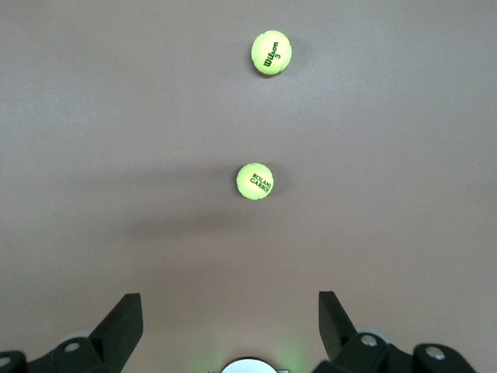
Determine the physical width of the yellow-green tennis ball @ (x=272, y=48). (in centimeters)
I'd put it at 6.6 centimeters.
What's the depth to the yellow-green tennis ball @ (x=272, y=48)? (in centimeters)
About 48.6 centimeters from the camera.
